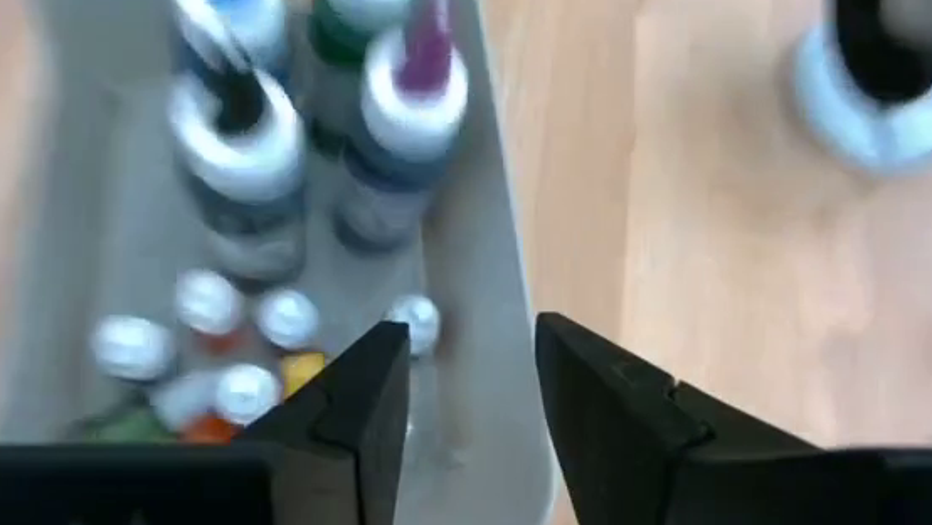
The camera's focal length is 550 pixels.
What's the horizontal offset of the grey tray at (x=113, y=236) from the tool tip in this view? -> Left by 5.0 inches
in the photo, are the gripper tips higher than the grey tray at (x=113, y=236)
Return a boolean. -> False
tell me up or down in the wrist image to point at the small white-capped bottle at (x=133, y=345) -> Down
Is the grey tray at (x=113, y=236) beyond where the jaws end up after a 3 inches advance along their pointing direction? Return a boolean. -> True
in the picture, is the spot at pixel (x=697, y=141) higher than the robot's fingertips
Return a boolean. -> True
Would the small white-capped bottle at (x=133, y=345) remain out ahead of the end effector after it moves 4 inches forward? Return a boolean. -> False
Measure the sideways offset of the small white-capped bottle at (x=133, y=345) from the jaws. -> Left by 3.7 inches
